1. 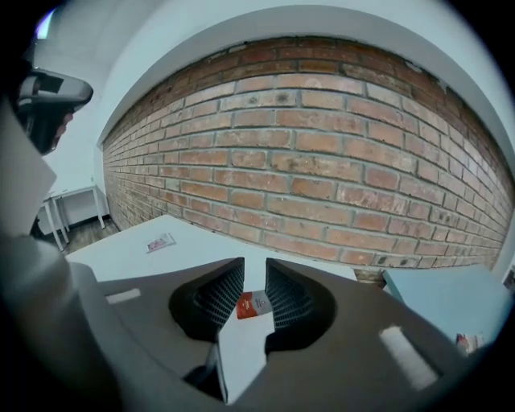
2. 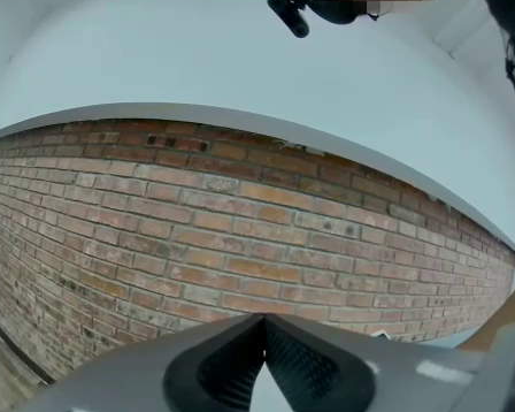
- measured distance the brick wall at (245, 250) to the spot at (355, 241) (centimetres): 37.2
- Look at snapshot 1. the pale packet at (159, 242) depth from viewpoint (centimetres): 31.2
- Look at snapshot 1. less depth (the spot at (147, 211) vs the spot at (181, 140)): spot at (181, 140)
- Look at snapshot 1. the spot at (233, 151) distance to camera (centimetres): 34.0
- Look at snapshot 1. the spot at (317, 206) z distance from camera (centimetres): 29.4
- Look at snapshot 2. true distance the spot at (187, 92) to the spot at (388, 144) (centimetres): 59.2
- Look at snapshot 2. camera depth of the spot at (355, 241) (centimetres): 52.8
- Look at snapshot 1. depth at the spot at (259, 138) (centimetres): 30.6
